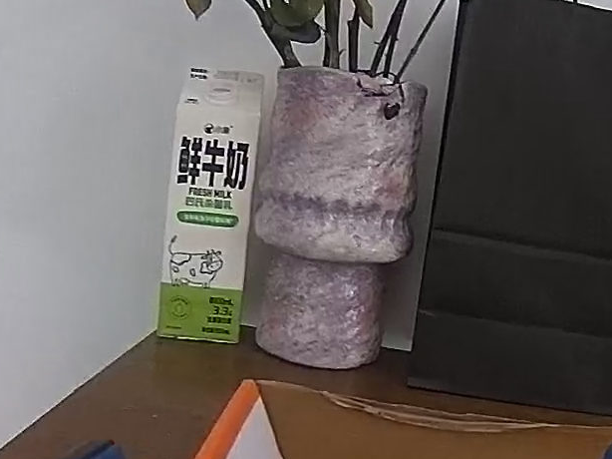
Operator: If the milk carton seen at (212,208) were shoved to the right across the picture, would it head toward the edge or the middle?
Robot: The middle
Operator: Which side edge of the image, left or right, would the black paper bag seen at (589,203) reach if pushed sideways along the longest route out?
Robot: Left
